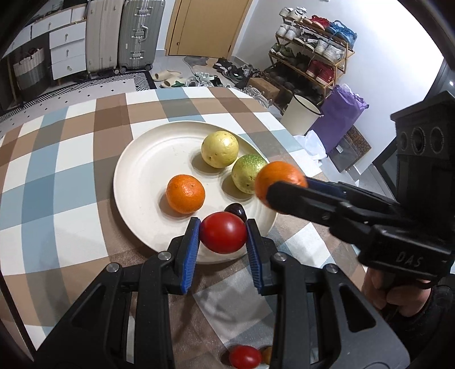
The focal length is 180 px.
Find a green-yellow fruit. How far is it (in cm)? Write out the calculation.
Position in the image: (220, 146)
Opposite edges: (219, 130), (219, 168)
Span in the image = 168 - 130 = 38 px
Real span ≈ 4.6 cm
Depth = focal length · real span / span in the image = 180 · 4.6 / 38 = 21.8 cm
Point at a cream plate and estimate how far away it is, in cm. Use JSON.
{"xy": [166, 151], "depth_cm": 22.6}
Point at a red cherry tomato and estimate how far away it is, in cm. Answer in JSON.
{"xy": [221, 231], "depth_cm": 10.5}
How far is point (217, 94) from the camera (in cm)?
38.0
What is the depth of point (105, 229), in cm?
15.0
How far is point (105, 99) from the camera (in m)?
0.268
